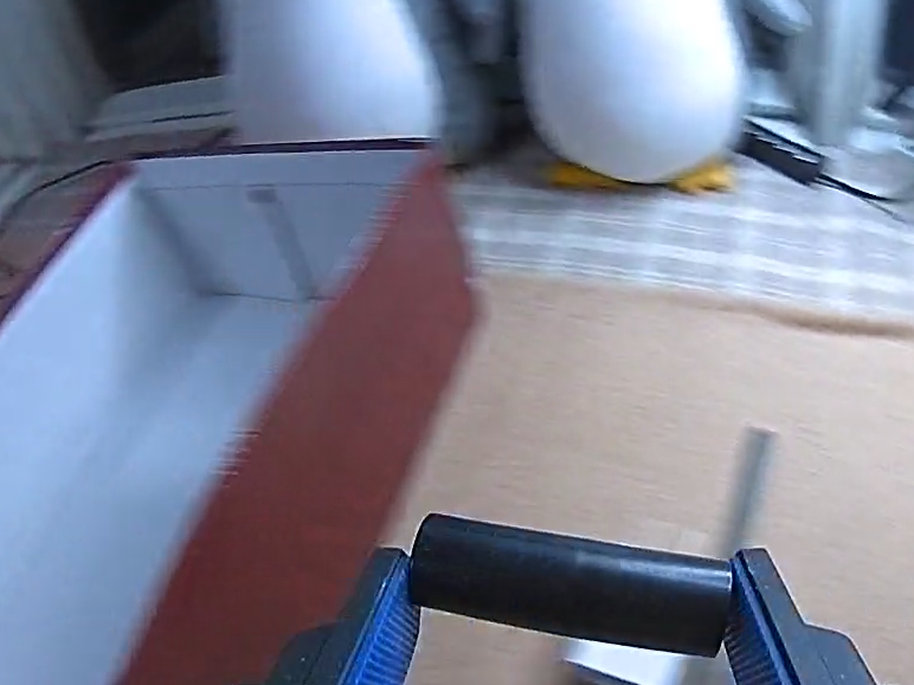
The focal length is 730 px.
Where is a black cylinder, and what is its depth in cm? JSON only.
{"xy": [579, 588], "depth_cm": 11.2}
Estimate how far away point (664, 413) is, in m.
0.309
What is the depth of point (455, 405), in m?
0.324
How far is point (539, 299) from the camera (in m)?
0.360
